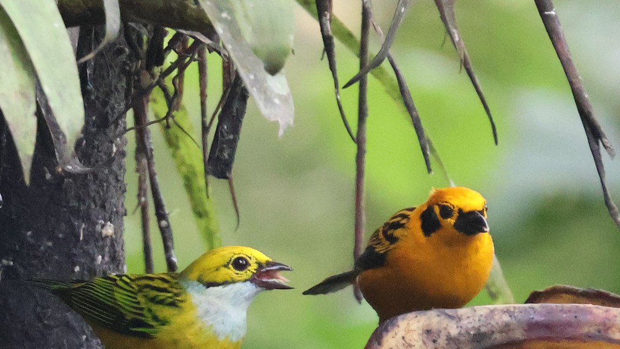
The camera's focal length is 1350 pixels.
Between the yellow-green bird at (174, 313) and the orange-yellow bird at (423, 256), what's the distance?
5 inches
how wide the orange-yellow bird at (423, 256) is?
2 inches
